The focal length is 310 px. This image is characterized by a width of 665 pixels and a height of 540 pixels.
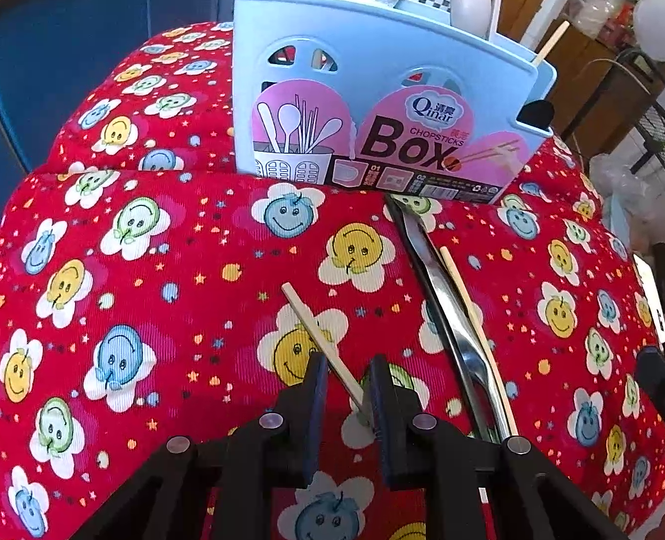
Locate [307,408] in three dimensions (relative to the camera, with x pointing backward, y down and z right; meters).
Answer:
(-0.084, 0.041, -0.008)

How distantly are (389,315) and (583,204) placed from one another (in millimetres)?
292

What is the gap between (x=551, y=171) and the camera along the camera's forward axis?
0.25 metres

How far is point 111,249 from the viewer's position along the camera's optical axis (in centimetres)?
13.2

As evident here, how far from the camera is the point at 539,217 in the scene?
19.6 centimetres

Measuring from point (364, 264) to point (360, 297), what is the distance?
0.02 metres

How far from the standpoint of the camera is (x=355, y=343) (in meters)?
0.13

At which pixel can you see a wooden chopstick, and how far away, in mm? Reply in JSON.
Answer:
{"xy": [321, 340], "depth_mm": 129}

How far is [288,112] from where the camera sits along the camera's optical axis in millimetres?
133

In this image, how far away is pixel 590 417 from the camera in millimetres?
122

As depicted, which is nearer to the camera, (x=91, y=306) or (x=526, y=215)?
(x=91, y=306)

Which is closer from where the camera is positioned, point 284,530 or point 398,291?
point 284,530

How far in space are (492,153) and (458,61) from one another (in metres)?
0.07

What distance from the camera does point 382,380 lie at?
0.10 m

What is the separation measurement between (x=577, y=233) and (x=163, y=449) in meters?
0.30

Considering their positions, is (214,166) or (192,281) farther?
(214,166)

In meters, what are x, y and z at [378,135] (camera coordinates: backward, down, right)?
(-0.144, -0.069, 0.022)

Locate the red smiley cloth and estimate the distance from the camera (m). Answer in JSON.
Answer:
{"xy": [159, 291], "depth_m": 0.126}

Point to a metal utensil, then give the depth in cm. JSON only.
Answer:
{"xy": [453, 320], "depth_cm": 13.6}

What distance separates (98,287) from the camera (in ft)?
0.40
